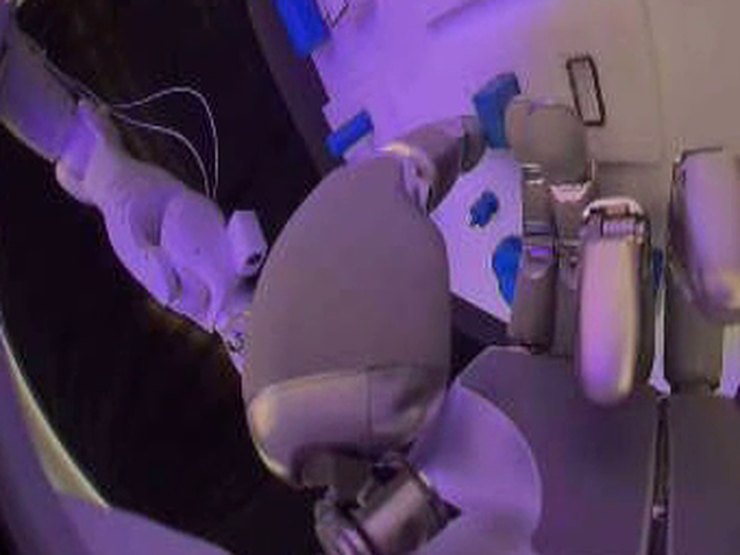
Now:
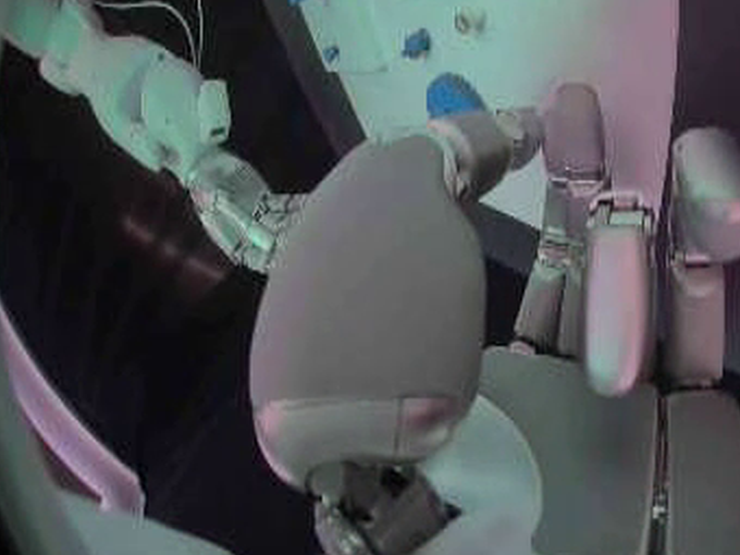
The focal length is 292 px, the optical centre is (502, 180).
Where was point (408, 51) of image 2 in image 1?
[475, 219]
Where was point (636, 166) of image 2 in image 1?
[727, 329]
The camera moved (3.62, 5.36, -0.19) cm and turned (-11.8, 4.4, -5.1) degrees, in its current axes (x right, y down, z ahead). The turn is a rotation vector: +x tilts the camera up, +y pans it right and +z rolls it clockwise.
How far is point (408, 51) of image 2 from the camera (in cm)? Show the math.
Same point in image 1: (475, 219)
Lens distortion: too large to triangulate
Depth ≈ 19.0 cm
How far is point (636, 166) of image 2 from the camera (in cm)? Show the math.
Same point in image 1: (727, 329)
Lens distortion: too large to triangulate
Depth ≈ 14.5 cm
